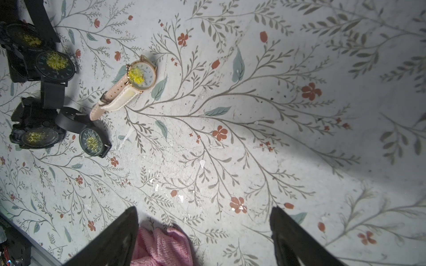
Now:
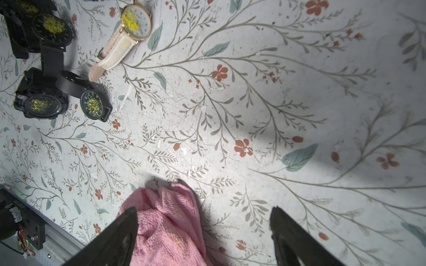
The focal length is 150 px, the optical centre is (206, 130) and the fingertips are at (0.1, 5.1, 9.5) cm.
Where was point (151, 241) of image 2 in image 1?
out of view
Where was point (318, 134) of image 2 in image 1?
[307, 205]
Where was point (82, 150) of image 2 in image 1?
[77, 180]
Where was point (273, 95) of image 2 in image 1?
[268, 162]
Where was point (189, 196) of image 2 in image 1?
[184, 244]
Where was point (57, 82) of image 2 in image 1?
[56, 119]
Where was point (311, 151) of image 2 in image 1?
[300, 218]
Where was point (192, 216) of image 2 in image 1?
[186, 264]
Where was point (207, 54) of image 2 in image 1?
[209, 113]
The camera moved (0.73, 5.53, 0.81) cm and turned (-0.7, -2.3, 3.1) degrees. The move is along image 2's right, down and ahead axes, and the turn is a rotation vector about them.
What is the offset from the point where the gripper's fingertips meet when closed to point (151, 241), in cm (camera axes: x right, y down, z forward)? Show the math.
Same point in image 1: out of view, so can't triangulate
Depth ≈ 15.2 cm
Right of the camera ≈ -5.6 cm
Down from the camera ≈ 10.6 cm
Offset = (right, down, depth) − fingertips = (-5.6, 10.6, 15.2) − (0.1, 5.1, 9.5) = (-5.7, 5.5, 5.7) cm
Between the fingers? no
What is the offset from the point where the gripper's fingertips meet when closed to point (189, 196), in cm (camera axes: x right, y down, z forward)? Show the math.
Same point in image 1: (184, 244)
Lens distortion: small, but non-square pixels can throw off triangulation
Depth ≈ 17.8 cm
Right of the camera ≈ -2.0 cm
Down from the camera ≈ 7.4 cm
Offset = (right, down, depth) − fingertips = (-2.0, 7.4, 17.8) − (0.1, 5.1, 9.5) = (-2.1, 2.3, 8.3) cm
Between the fingers? no
